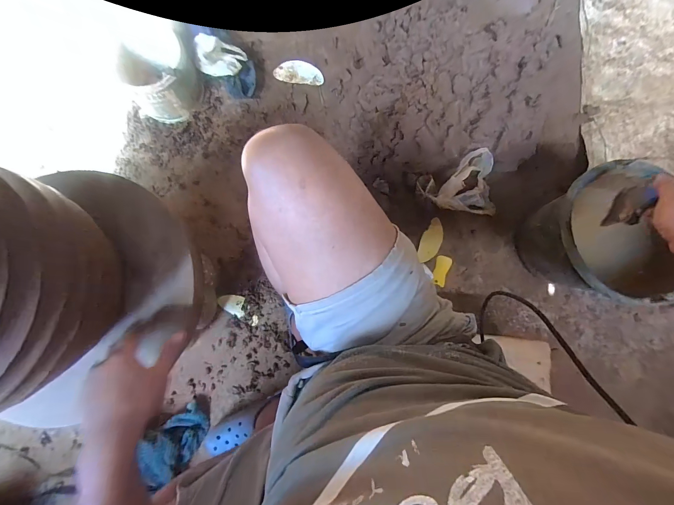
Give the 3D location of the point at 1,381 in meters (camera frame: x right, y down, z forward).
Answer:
(-0.323, 0.124, 0.289)

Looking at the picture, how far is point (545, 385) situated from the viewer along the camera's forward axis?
579 mm

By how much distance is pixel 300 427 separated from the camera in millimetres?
299

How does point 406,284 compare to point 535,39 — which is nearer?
point 406,284

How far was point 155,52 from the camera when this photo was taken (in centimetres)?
77.8

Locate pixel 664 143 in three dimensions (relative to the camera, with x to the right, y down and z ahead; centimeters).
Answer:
(88.9, -29.7, 81.5)

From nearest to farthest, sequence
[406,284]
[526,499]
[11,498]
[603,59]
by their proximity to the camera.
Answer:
1. [526,499]
2. [406,284]
3. [11,498]
4. [603,59]

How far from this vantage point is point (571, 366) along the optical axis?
2.317ft

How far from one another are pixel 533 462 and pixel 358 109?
79.3 cm

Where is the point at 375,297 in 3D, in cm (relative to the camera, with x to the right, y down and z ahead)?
(4.7, 5.6, 37.1)

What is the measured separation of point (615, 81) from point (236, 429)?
134.2 cm

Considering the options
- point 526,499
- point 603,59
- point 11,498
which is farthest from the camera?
point 603,59

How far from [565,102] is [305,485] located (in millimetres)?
1056

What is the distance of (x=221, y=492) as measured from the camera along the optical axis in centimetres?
39.5

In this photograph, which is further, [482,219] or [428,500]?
[482,219]

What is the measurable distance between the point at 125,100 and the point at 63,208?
22.29 inches

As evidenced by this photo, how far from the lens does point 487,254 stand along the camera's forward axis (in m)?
0.773

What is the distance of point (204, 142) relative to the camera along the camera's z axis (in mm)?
794

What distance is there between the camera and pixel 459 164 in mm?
749

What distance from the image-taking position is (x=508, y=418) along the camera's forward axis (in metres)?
0.193

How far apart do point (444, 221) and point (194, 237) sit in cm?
64.0

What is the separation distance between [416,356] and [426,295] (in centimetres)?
10.9

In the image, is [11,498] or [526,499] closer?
[526,499]
